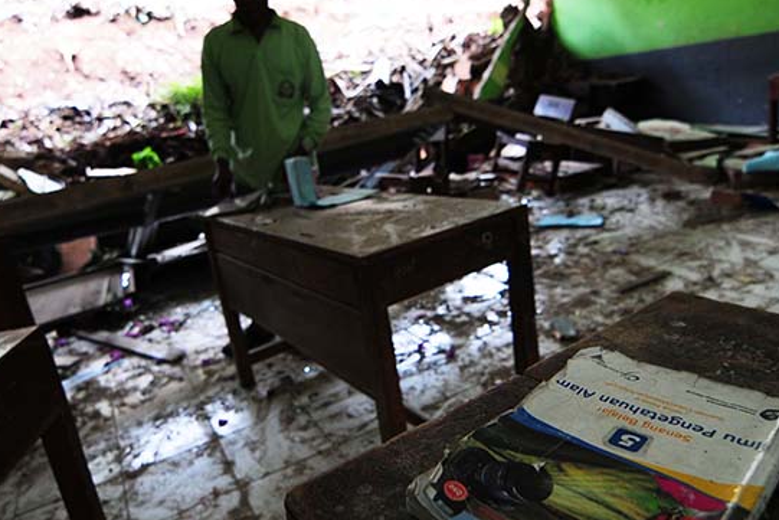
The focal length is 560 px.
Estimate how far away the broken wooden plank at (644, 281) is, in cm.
338.6
